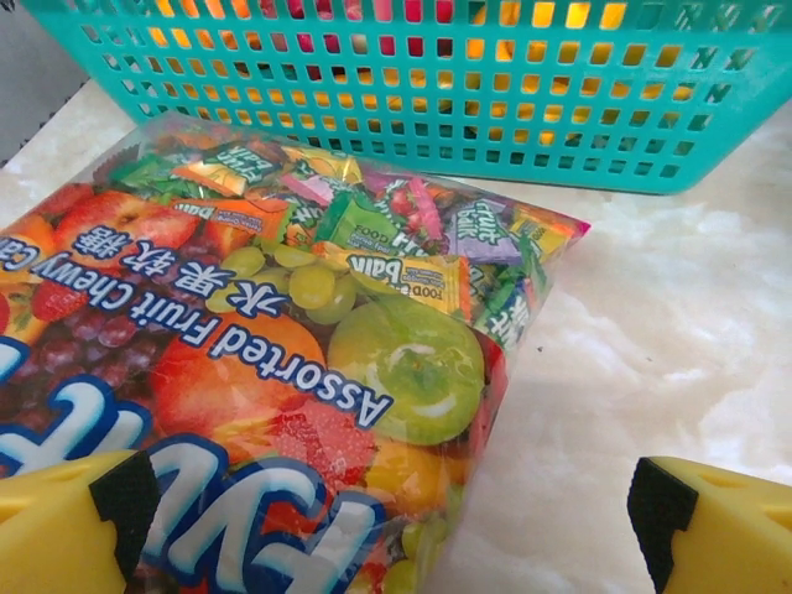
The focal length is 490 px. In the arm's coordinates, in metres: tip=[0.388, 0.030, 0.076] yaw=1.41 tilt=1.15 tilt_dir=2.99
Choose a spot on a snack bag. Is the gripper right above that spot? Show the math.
Snack bag: pixel (249, 348)
Where the gripper would land: (394, 503)
Error right in the picture ≈ -0.036 m
Error up in the picture ≈ 0.036 m
Picture right, in the arm's axes = (cos(yaw), sin(yaw)) = (cos(1.41), sin(1.41)) = (0.160, 0.987)
Picture up, in the arm's axes = (-sin(yaw), cos(yaw)) = (-0.987, 0.160)
Move = error right · picture right + error up · picture up = -0.036 · (0.160, 0.987) + 0.036 · (-0.987, 0.160) = (-0.041, -0.030) m
Goal = tip + move = (0.388, 0.030) + (-0.041, -0.030) = (0.347, 0.000) m
Distance to move = √((-0.041)² + (-0.030)²) = 0.051 m
Lined up (within 0.02 m)? 0.051 ≥ 0.02, so no
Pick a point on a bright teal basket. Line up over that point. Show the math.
Bright teal basket: pixel (433, 87)
Where the gripper would land: (394, 503)
Error right in the picture ≈ 0.017 m
Error up in the picture ≈ 0.152 m
Picture right, in the arm's axes = (cos(yaw), sin(yaw)) = (cos(1.41), sin(1.41)) = (0.160, 0.987)
Picture up, in the arm's axes = (-sin(yaw), cos(yaw)) = (-0.987, 0.160)
Move = error right · picture right + error up · picture up = 0.017 · (0.160, 0.987) + 0.152 · (-0.987, 0.160) = (-0.147, 0.041) m
Goal = tip + move = (0.388, 0.030) + (-0.147, 0.041) = (0.241, 0.071) m
Distance to move = √((-0.147)² + 0.041²) = 0.153 m
Lined up before the move (within 0.02 m)? 0.153 ≥ 0.02, so no
